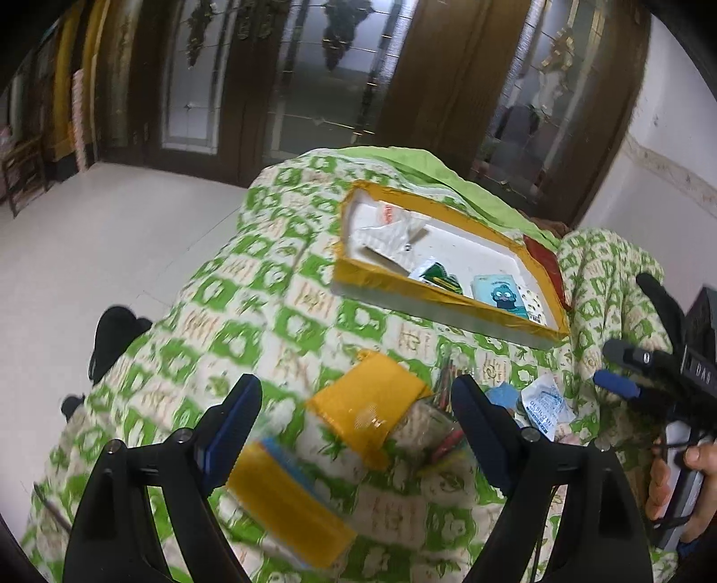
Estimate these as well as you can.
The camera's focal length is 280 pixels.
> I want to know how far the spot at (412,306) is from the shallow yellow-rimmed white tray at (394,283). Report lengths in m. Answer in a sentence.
The direct distance between the spot at (412,306) and the shallow yellow-rimmed white tray at (394,283) works out to 0.036m.
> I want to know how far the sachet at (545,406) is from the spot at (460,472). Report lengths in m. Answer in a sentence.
The direct distance between the sachet at (545,406) and the spot at (460,472) works out to 0.116m.
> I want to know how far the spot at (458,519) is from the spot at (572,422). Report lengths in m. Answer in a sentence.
The direct distance between the spot at (458,519) and the spot at (572,422) works out to 0.177m.
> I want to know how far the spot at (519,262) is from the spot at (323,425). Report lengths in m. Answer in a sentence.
The direct distance between the spot at (519,262) and the spot at (323,425) works out to 0.400m.
